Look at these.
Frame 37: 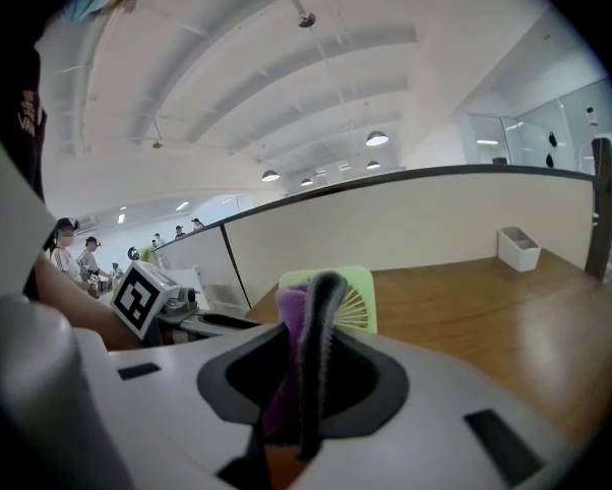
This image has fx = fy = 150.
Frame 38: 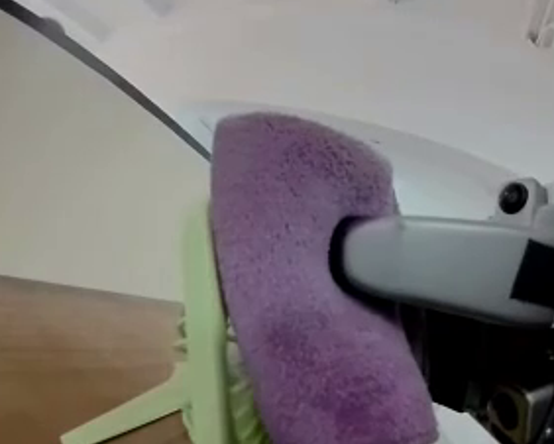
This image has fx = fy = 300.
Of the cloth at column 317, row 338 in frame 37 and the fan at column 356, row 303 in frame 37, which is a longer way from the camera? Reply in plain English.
Comparing how far the cloth at column 317, row 338 in frame 37 and the fan at column 356, row 303 in frame 37 are from the camera, the farther is the fan.

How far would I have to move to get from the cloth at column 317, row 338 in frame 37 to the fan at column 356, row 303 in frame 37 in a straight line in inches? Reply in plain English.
The real-world distance between the cloth at column 317, row 338 in frame 37 and the fan at column 356, row 303 in frame 37 is approximately 4.4 in.

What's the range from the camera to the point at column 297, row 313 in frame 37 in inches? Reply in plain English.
The point at column 297, row 313 in frame 37 appears at a camera distance of 3.5 in.

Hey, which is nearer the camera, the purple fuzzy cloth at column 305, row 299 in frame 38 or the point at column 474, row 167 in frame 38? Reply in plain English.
Of the purple fuzzy cloth at column 305, row 299 in frame 38 and the point at column 474, row 167 in frame 38, the lower depth value goes to the purple fuzzy cloth at column 305, row 299 in frame 38.

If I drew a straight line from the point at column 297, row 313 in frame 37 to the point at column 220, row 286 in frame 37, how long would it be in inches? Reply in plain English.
The actual distance between the point at column 297, row 313 in frame 37 and the point at column 220, row 286 in frame 37 is close to 35.5 in.

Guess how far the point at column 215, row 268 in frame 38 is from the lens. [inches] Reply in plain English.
Seen from the camera, the point at column 215, row 268 in frame 38 lies at a depth of 3.7 in.

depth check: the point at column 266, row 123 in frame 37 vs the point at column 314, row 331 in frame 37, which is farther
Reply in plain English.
Between the point at column 266, row 123 in frame 37 and the point at column 314, row 331 in frame 37, the one lying at greater depth is the point at column 266, row 123 in frame 37.

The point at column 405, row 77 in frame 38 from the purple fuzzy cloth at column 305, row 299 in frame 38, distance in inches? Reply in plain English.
The vector from the point at column 405, row 77 in frame 38 to the purple fuzzy cloth at column 305, row 299 in frame 38 has a length of 112.0 in.

